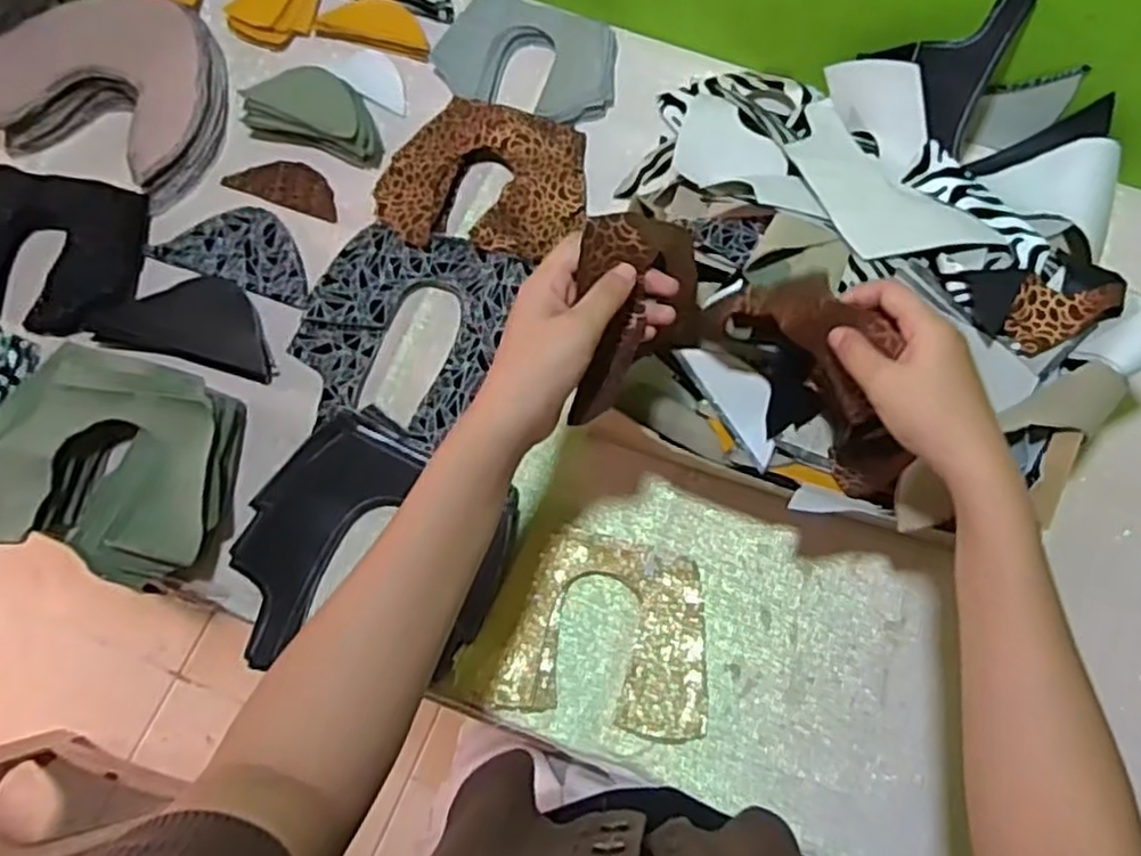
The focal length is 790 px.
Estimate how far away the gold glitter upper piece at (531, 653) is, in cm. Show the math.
Endpoints: (500, 658), (707, 701)
Real span ≈ 15.5 cm
Span in pixels = √((707 - 500)² + (701 - 658)²) = 211 px
Depth = focal length × real span / span in pixels = 790 × 15.5 / 211 = 58.0 cm
